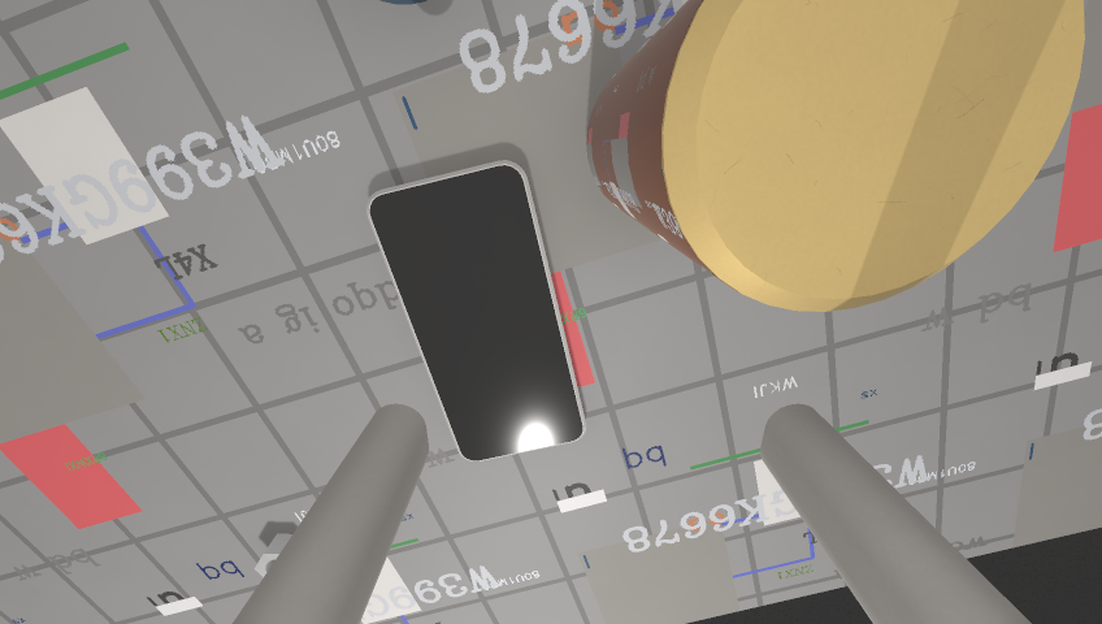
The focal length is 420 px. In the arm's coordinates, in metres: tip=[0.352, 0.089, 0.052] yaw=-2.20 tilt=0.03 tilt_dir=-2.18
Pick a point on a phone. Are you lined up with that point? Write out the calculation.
Phone: pixel (482, 307)
Going straight down, the gripper lands at: (566, 292)
Offset right in the image ~ -0.039 m
Offset up in the image ~ -0.004 m
Image right, in the arm's axes = (cos(yaw), sin(yaw)) = (cos(-2.20), sin(-2.20)) = (-0.589, -0.808)
Image up, in the arm's axes = (-sin(yaw), cos(yaw)) = (0.808, -0.589)
Move = offset right * image right + offset up * image up = -0.039 * (-0.589, -0.808) + (-0.004) * (0.808, -0.589) = (0.020, 0.034) m
Goal = tip + move = (0.352, 0.089) + (0.020, 0.034) = (0.372, 0.123) m
Length of the move = sqrt(0.020**2 + 0.034**2) = 0.039 m
Lined up (within 0.02 m)? 0.039 >= 0.02, so no
